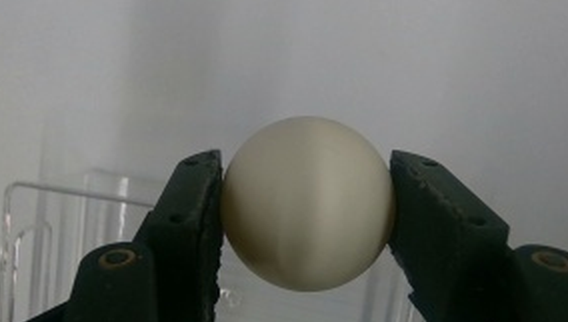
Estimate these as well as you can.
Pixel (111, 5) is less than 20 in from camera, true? yes
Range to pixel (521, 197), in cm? 28.5 cm
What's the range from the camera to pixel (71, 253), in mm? 348 mm
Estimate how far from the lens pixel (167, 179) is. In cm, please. 32.5 cm
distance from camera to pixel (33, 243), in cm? 35.5 cm
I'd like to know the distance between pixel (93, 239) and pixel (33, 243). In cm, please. 5.8 cm
